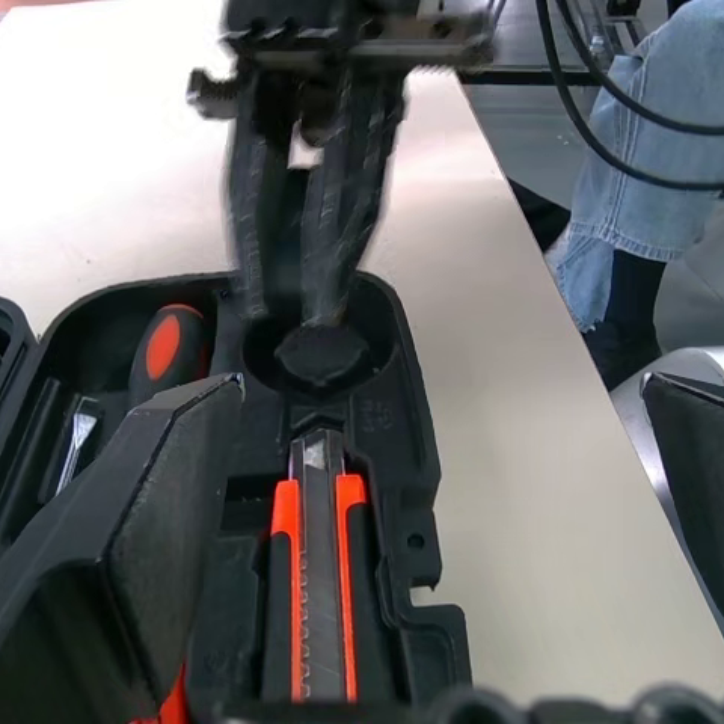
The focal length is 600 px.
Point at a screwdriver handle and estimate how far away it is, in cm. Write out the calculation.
Position in the image: (171, 361)
Opposite edges: (132, 363), (207, 331)
Size in pixels = sqrt((207 - 132)^2 + (363 - 331)^2) = 82 px
True size ≈ 3.0 cm
Depth = focal length * true size / size in pixels = 600 * 3.0 / 82 = 22.0 cm
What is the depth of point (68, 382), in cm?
22.4
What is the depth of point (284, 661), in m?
0.15
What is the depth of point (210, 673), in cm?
15.1
